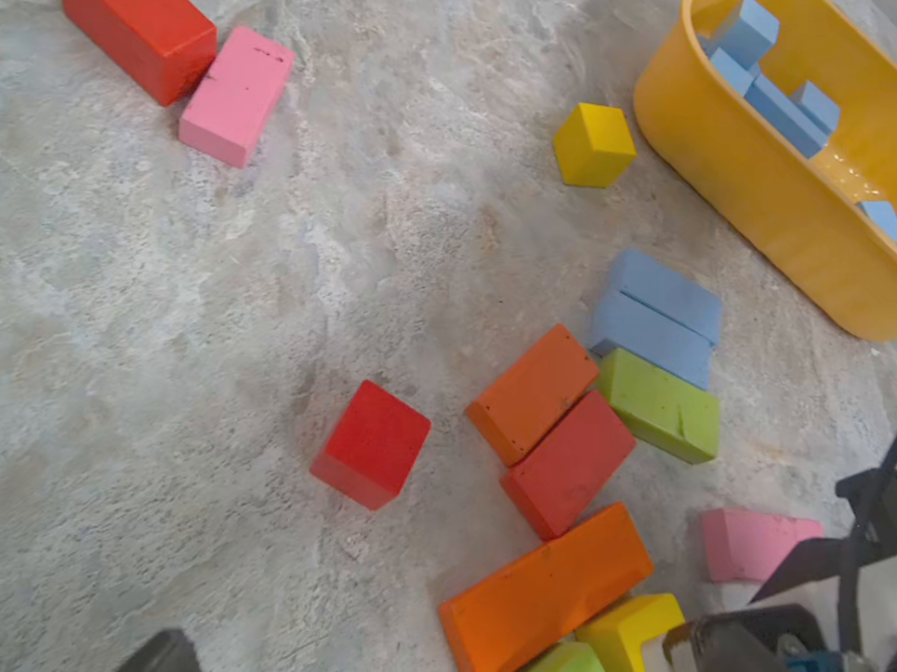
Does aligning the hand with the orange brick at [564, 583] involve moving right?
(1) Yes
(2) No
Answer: 1
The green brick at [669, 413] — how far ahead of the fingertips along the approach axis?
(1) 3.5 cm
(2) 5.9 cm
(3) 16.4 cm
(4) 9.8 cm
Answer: 3
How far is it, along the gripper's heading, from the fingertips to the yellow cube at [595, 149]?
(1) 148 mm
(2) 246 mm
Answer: 2
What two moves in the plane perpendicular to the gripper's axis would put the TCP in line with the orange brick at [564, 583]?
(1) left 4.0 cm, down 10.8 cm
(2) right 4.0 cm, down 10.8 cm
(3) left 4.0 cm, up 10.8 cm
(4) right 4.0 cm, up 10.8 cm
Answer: 2
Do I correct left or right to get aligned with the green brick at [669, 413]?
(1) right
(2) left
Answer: 1
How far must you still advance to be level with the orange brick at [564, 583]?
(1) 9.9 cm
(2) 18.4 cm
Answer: 1
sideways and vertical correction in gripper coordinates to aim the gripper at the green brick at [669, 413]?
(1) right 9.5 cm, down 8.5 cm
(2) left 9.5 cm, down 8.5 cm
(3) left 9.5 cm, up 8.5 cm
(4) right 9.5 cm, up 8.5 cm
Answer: 1
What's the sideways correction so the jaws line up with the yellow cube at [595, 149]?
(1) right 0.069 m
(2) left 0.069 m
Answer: 1
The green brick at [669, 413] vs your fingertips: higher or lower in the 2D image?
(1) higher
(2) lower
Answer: 1
